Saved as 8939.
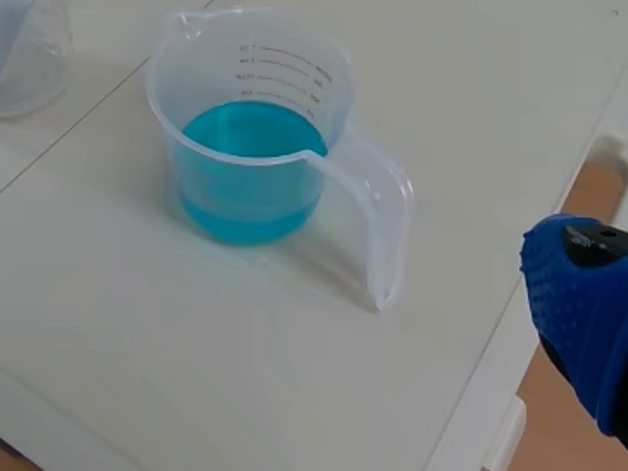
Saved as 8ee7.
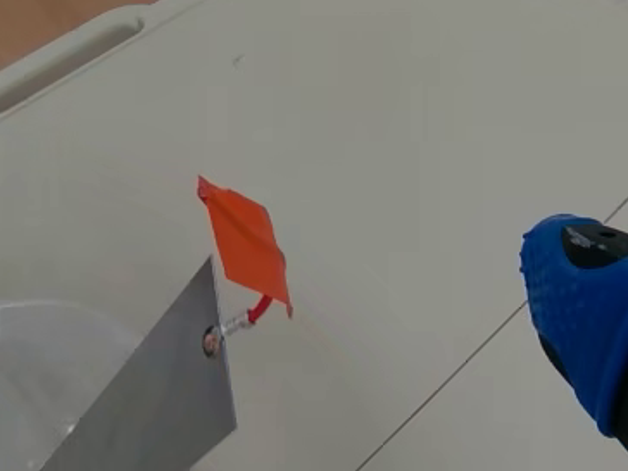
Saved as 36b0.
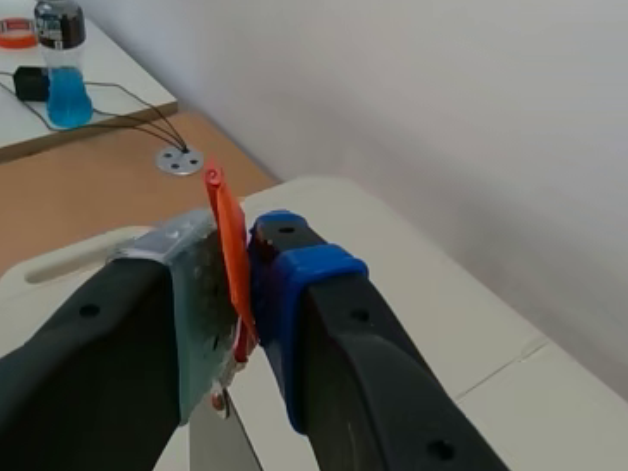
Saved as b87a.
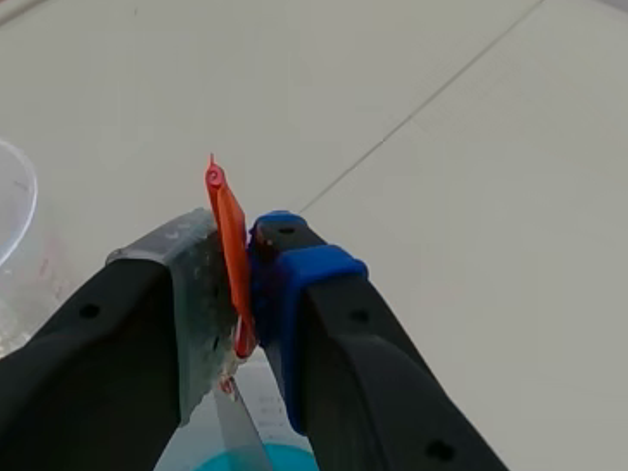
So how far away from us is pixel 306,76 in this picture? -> 40.6 cm.
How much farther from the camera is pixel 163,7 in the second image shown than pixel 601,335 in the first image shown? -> 30.1 cm.
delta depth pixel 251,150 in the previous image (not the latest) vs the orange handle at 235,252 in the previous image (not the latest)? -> 95.3 cm.
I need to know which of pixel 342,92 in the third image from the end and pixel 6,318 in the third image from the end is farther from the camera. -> Pixel 342,92 in the third image from the end.
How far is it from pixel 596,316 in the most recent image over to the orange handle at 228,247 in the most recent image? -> 24.1 cm.
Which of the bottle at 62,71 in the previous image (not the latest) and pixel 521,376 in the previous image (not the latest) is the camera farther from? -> The bottle at 62,71 in the previous image (not the latest).
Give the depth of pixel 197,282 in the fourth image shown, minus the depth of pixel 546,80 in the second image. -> -24.9 cm.
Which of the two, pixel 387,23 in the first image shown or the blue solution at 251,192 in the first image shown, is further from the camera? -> Pixel 387,23 in the first image shown.
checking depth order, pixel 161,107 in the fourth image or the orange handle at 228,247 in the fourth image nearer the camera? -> The orange handle at 228,247 in the fourth image.
